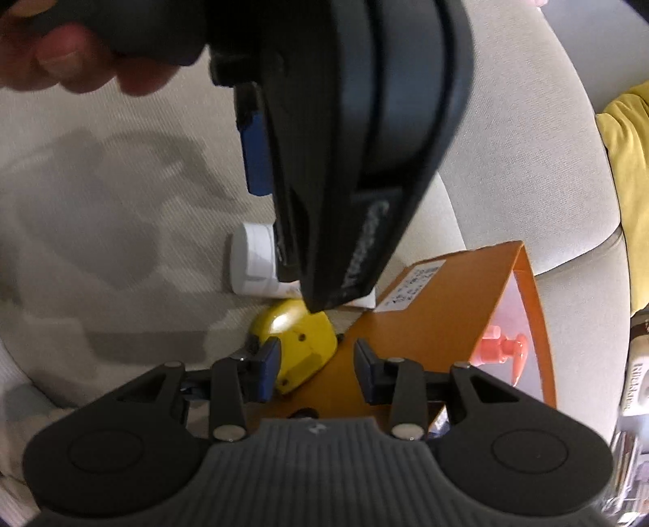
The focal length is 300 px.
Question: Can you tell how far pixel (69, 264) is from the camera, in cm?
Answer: Approximately 13.3 centimeters.

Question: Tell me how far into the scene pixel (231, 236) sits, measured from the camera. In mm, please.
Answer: Approximately 196 millimeters.

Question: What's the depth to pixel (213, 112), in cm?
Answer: Maybe 19.7 centimeters.

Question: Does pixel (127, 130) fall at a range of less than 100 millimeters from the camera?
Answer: No.

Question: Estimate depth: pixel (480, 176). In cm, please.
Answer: Approximately 37.1 centimeters.

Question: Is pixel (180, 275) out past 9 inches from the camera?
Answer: No.

